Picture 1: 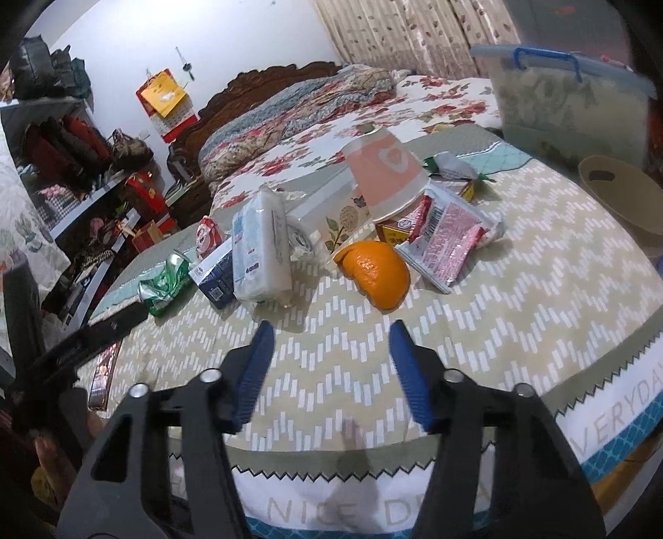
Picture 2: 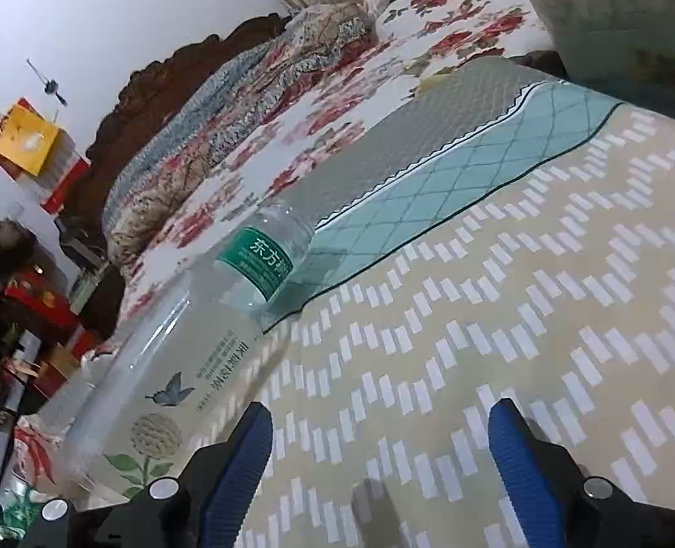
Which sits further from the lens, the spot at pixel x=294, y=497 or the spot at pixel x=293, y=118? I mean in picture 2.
spot at pixel x=293, y=118
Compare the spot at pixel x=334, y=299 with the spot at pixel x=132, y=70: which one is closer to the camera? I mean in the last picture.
spot at pixel x=334, y=299
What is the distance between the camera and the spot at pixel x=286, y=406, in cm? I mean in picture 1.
17.1
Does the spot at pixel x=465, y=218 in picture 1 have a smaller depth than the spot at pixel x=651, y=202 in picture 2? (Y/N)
N
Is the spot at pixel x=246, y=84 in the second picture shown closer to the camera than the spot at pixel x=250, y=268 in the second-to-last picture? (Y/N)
N
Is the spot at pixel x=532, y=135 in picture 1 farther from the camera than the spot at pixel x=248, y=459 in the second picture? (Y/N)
Y
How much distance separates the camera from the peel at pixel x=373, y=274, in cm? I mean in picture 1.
20.4
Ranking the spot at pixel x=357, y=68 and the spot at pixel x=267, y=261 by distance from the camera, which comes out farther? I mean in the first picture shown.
spot at pixel x=357, y=68
